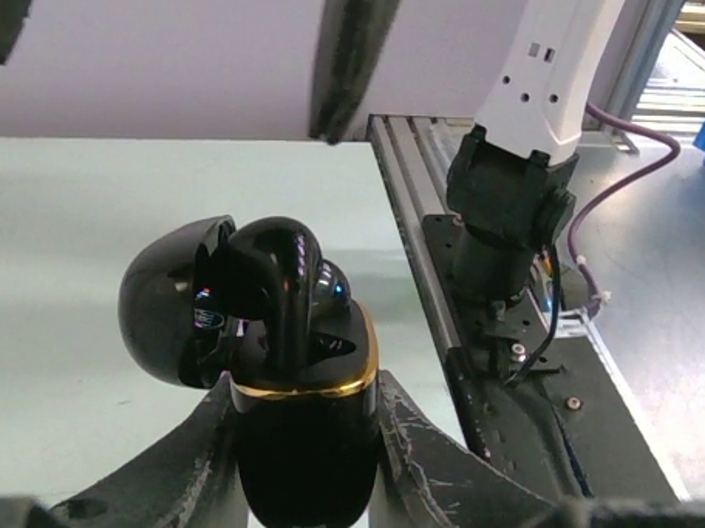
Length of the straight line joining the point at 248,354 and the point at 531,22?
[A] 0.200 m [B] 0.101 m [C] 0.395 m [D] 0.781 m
C

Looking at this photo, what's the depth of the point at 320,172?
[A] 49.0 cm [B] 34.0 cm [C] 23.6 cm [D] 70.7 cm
D

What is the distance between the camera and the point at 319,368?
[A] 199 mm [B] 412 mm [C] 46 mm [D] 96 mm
D

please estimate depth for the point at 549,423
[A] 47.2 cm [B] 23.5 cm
A

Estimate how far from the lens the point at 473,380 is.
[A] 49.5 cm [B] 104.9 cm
A

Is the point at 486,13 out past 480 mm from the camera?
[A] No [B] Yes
B

